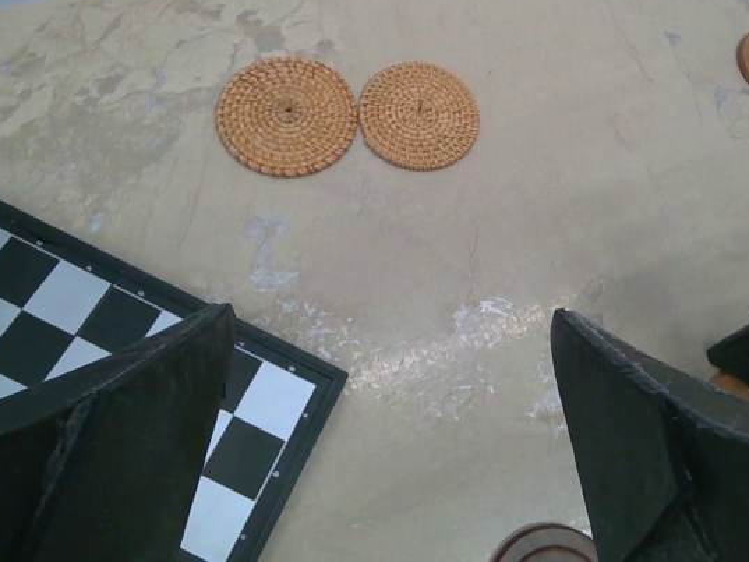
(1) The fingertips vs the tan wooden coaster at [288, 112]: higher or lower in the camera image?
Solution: lower
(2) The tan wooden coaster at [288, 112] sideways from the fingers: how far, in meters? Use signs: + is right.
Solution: -0.093
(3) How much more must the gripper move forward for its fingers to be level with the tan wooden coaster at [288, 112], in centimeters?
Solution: 26.8
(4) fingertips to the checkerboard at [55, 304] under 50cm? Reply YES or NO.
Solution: YES
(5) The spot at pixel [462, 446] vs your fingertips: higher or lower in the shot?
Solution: lower
